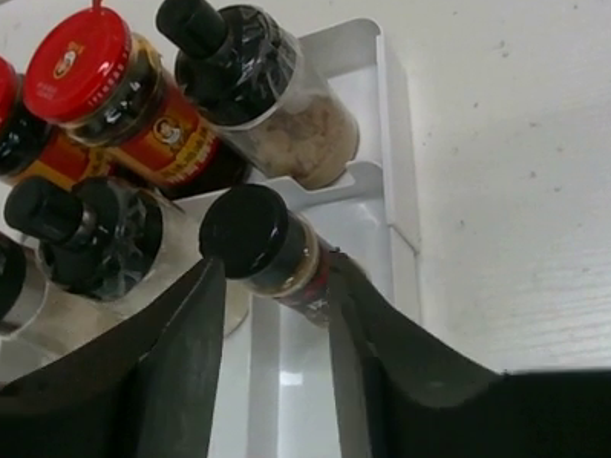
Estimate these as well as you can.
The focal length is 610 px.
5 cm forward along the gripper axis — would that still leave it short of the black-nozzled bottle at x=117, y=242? Yes.
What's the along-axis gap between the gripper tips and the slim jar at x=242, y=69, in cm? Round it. That'd be 14 cm.
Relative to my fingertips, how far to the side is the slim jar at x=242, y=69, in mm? Estimate: 19 mm left.
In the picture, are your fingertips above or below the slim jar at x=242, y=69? The fingertips appear below the slim jar at x=242, y=69 in the picture.
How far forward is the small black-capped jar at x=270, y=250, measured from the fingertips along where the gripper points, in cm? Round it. 5 cm from the fingertips.
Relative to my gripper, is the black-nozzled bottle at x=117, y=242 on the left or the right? For the black-nozzled bottle at x=117, y=242, it's left.
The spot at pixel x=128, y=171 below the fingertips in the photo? No.
